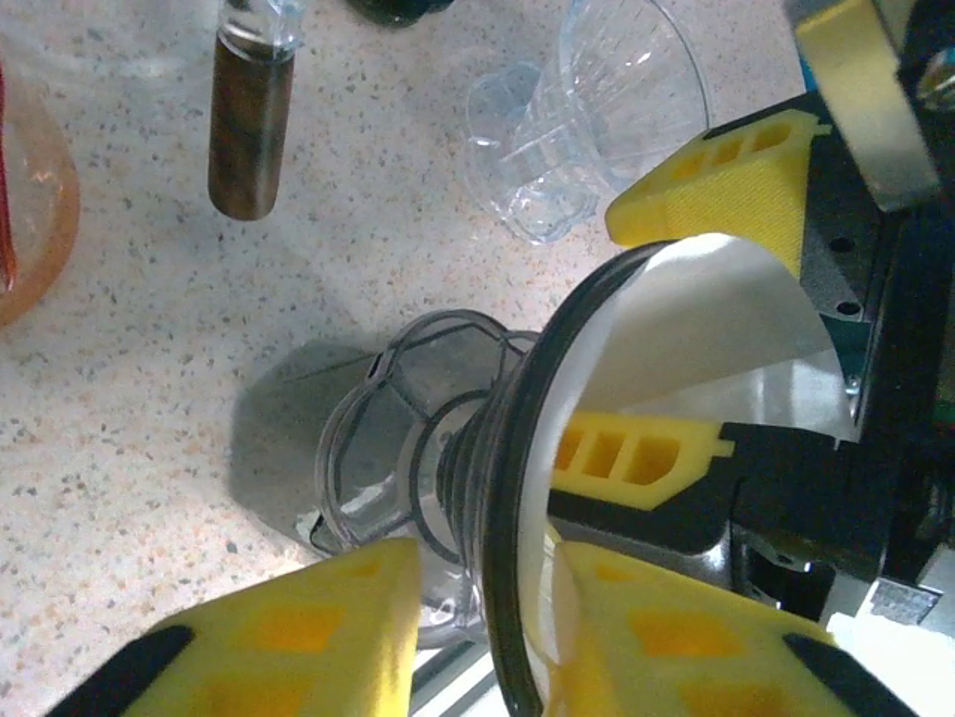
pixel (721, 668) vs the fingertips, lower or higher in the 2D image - Lower.
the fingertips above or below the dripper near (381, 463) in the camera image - Below.
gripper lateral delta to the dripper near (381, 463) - Left 2.7 centimetres.
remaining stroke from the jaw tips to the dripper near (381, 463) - 5.3 centimetres.
